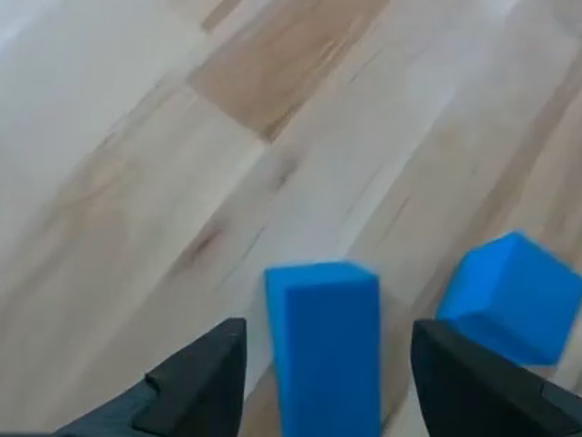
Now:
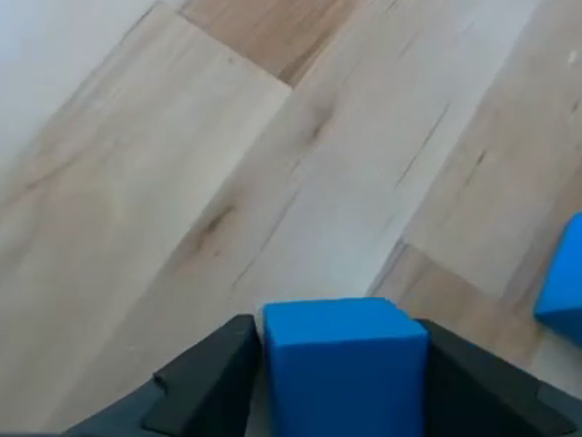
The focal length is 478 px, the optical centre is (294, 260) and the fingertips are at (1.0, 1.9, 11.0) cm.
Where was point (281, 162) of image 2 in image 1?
[257, 199]
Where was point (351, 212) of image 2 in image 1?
[308, 237]
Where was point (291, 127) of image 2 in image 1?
[267, 173]
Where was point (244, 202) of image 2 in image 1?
[229, 227]
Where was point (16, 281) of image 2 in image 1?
[51, 284]
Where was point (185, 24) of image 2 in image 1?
[191, 90]
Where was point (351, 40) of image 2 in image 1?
[315, 110]
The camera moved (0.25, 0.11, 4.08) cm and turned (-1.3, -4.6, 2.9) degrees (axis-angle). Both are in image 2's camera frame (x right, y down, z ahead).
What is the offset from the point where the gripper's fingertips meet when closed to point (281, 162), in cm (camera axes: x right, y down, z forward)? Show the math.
In image 1: (257, 199)
Lens distortion: small
Without the rotation = (257, 199) rotated by (1.3, 4.6, -2.9) degrees = (292, 189)
Disparity in y = 189 − 162 = 27 px
Pixels from centre = 189 − 260 = -71 px
Depth = (focal length × move down − pixels from centre × move ahead) / disparity = (478 × 0.11 − (-71) × 4.08) / 27 = (52.58 − (-289.68)) / 27 = 342.26 / 27 = 12.7 cm
Right of the camera = (x − centre x) × depth / focal length = (281 − 294) × 12.7 / 478 = -0.3 cm
Down from the camera = (y − centre y) × depth / focal length = (162 − 260) × 12.7 / 478 = -2.6 cm
Offset = (right, down, depth) − fingertips = (-0.3, -2.6, 12.7) − (1.0, 1.9, 11.0) = (-1.3, -4.5, 1.7) cm
Would the fingertips close on that exact spot? no
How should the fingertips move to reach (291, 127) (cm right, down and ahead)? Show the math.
In image 1: (267, 173)
Lens distortion: small
Without the rotation = (267, 173) rotated by (1.3, 4.6, -2.9) degrees = (301, 162)
Disparity in y = 162 − 127 = 35 px
Pixels from centre = 162 − 260 = -98 px
Depth = (focal length × move down − pixels from centre × move ahead) / disparity = (478 × 0.11 − (-98) × 4.08) / 35 = (52.58 − (-399.84)) / 35 = 452.42 / 35 = 12.9 cm
Right of the camera = (x − centre x) × depth / focal length = (291 − 294) × 12.9 / 478 = -0.1 cm
Down from the camera = (y − centre y) × depth / focal length = (127 − 260) × 12.9 / 478 = -3.6 cm
Offset = (right, down, depth) − fingertips = (-0.1, -3.6, 12.9) − (1.0, 1.9, 11.0) = (-1.1, -5.5, 1.9) cm
Would the fingertips close on that exact spot? no
